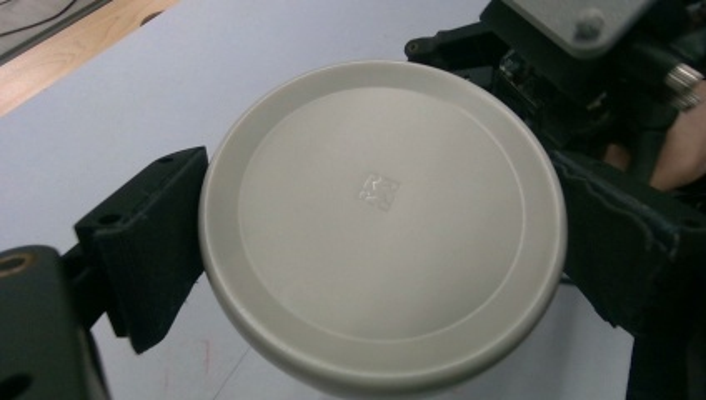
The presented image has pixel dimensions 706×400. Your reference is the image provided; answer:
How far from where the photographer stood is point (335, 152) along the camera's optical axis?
3.42 inches

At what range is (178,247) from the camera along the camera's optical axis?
0.252 ft

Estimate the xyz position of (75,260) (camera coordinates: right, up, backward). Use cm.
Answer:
(-5.1, -1.1, -6.6)

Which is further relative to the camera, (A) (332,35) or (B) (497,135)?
(A) (332,35)

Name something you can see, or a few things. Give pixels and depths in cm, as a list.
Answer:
- lid (383, 220): 8.0 cm

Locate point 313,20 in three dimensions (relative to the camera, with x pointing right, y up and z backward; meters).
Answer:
(-0.042, 0.192, -0.386)

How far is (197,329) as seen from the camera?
0.221 metres

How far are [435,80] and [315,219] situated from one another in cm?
4.7

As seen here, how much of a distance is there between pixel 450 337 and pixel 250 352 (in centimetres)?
17.8

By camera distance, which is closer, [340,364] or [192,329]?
[340,364]

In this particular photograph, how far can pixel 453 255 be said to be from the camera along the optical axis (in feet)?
0.252

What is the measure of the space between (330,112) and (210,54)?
1.061ft

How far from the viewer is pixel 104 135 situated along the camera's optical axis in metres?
0.303

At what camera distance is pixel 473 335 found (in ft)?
0.222

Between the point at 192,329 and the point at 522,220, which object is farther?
the point at 192,329

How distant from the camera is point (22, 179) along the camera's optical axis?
0.279 meters

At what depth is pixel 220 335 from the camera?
0.718 feet
